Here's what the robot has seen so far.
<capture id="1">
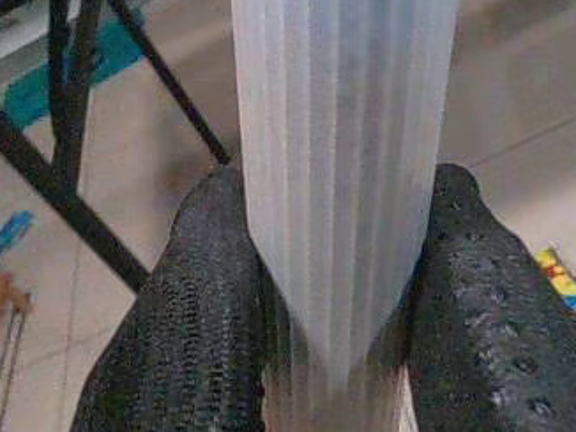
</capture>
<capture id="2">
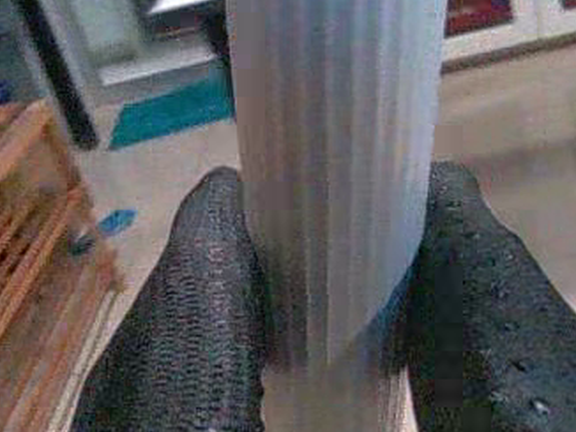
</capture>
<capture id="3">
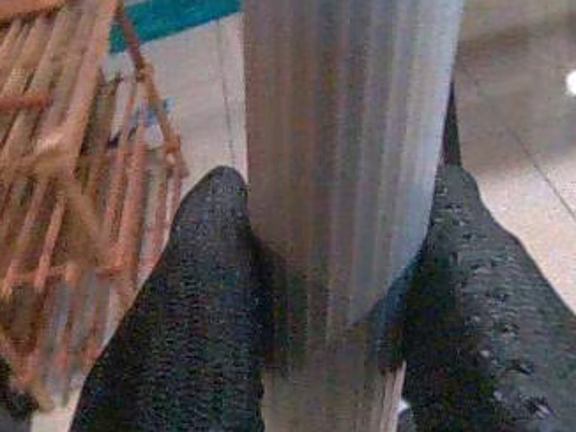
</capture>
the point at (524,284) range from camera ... 7.7 cm.
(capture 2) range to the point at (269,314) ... 8.6 cm.
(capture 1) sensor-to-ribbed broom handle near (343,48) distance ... 5.9 cm.
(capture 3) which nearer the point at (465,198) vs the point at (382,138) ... The point at (382,138).
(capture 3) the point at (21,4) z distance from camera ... 121.5 cm.
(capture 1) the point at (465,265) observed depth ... 7.0 cm.
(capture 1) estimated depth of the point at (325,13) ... 5.8 cm.
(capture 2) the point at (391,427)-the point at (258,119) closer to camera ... The point at (258,119).
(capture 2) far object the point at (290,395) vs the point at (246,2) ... The point at (290,395).
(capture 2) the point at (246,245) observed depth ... 8.3 cm.
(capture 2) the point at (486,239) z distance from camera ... 7.9 cm.
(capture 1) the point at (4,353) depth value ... 137.6 cm.
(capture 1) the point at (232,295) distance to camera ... 7.2 cm.
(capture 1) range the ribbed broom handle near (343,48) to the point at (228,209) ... 3.1 cm.
